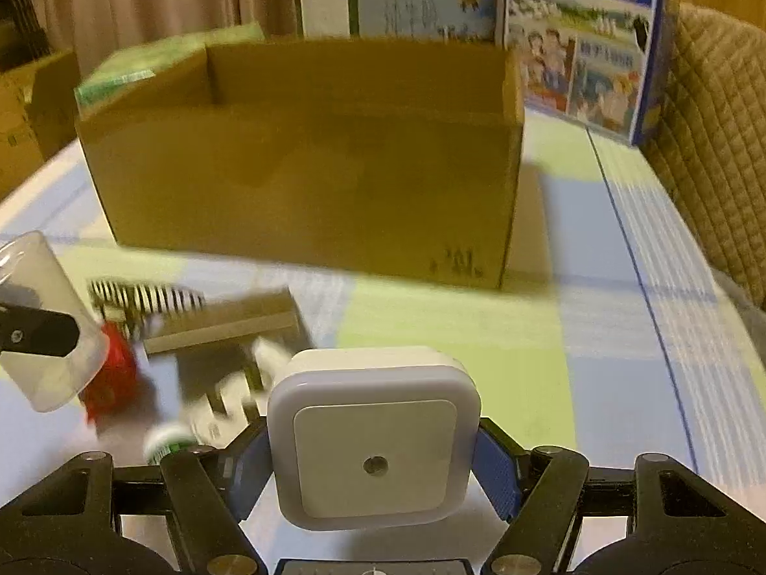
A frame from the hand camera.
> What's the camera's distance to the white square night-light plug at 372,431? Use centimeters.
12.5 cm
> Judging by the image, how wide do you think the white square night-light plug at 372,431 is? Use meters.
0.055 m
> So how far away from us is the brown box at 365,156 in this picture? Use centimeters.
28.3 cm
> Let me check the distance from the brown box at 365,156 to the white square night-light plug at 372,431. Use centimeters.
20.2 cm
